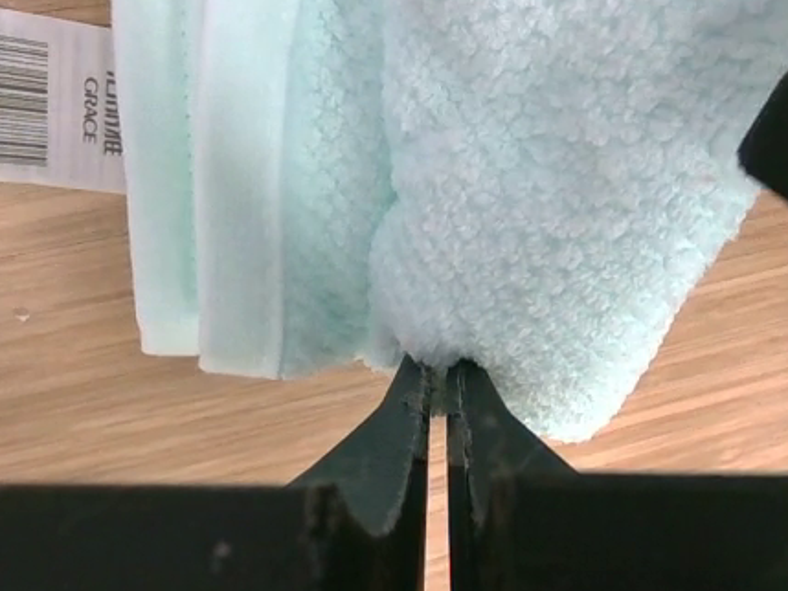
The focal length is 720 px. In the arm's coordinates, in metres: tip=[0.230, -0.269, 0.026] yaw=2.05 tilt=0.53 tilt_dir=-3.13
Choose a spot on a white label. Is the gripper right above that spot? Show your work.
White label: pixel (11, 85)
Where the gripper would land: (425, 330)
Gap right in the image ~ -0.073 m
Gap up in the image ~ 0.058 m
Image right, in the arm's axes = (cos(yaw), sin(yaw)) = (cos(2.05), sin(2.05)) = (-0.461, 0.887)
Image up, in the arm's axes = (-sin(yaw), cos(yaw)) = (-0.887, -0.461)
Move = gap right * image right + gap up * image up = -0.073 * (-0.461, 0.887) + 0.058 * (-0.887, -0.461) = (-0.018, -0.091) m
Goal = tip + move = (0.230, -0.269) + (-0.018, -0.091) = (0.212, -0.360) m
Distance to move = sqrt((-0.018)**2 + (-0.091)**2) = 0.093 m
Lined up (within 0.02 m)? 0.093 >= 0.02, so no
